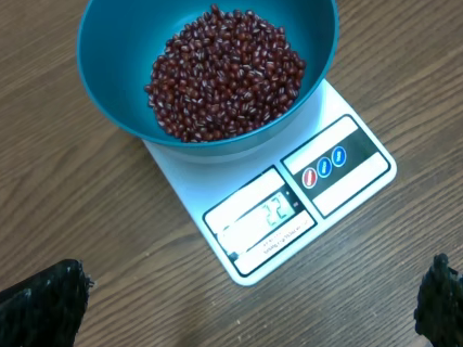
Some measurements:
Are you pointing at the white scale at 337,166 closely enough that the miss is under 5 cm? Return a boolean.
False
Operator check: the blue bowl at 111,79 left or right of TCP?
left
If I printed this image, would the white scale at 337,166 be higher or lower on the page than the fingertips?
Higher
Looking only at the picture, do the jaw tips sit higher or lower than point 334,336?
Higher
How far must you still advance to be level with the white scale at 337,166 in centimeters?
16.9
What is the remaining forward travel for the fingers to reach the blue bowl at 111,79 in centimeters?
17.0
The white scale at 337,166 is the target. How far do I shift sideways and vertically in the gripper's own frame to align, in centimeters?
right by 6.1 / down by 5.4
